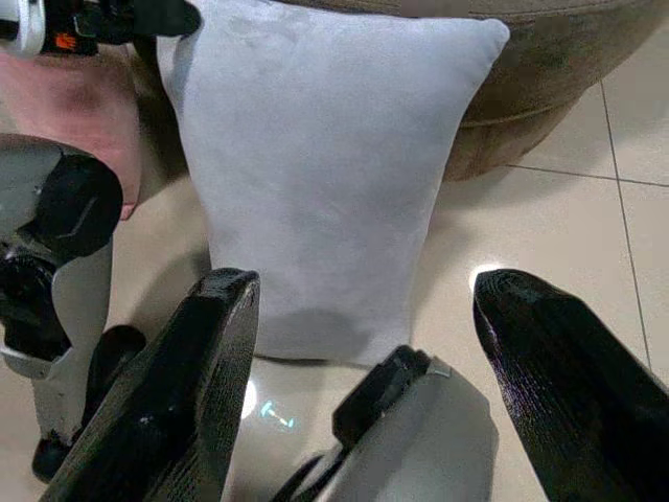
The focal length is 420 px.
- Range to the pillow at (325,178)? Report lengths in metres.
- 0.340 m.
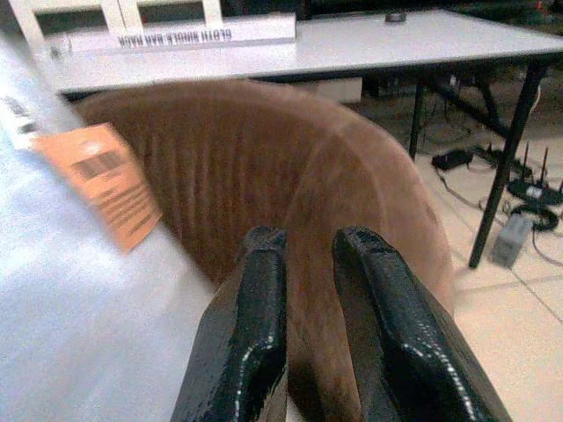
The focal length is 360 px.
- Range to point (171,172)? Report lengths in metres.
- 0.631 m.
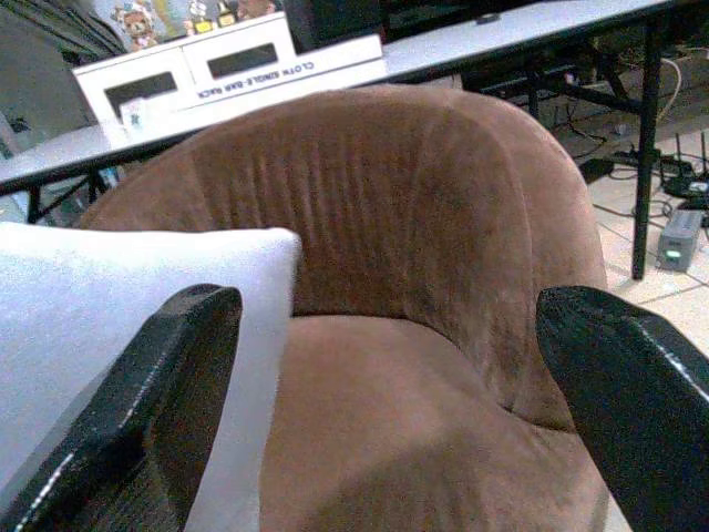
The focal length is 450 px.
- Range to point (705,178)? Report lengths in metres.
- 1.506 m.
